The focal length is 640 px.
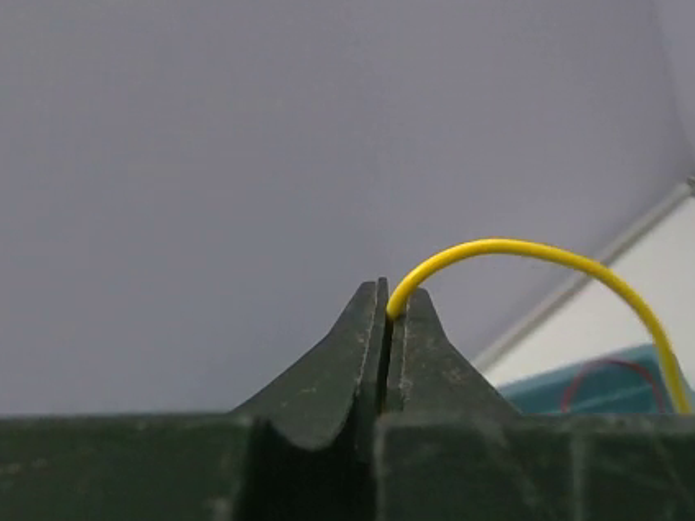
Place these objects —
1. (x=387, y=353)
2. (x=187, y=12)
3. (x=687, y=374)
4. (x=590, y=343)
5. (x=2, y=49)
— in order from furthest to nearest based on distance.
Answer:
(x=590, y=343), (x=687, y=374), (x=187, y=12), (x=2, y=49), (x=387, y=353)

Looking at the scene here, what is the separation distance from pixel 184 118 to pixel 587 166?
58.7 cm

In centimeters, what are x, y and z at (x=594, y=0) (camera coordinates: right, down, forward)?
(34.5, -36.5, 84.7)

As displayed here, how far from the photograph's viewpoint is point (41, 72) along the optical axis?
599 mm

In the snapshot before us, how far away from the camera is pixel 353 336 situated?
0.11 m

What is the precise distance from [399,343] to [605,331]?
817 millimetres

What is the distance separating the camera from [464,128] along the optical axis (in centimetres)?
81.2

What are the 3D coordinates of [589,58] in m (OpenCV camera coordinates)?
(0.346, -0.290, 0.872)

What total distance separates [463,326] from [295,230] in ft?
0.98

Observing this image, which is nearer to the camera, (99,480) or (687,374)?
(99,480)

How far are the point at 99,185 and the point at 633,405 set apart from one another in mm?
597

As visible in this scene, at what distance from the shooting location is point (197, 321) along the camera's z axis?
72.9 centimetres

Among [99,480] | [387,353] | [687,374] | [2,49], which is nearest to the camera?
[99,480]

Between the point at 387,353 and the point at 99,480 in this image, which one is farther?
the point at 387,353

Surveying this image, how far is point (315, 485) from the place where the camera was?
0.168ft

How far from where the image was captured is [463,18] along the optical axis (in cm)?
76.7

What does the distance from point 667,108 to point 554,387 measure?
21.94 inches

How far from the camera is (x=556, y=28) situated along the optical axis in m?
0.83

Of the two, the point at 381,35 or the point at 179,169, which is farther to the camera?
the point at 381,35

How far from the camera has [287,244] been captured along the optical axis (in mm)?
751

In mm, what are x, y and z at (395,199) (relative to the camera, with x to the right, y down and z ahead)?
(61, -77, 796)

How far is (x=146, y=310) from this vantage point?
701 mm

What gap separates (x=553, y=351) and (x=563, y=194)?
9.20 inches
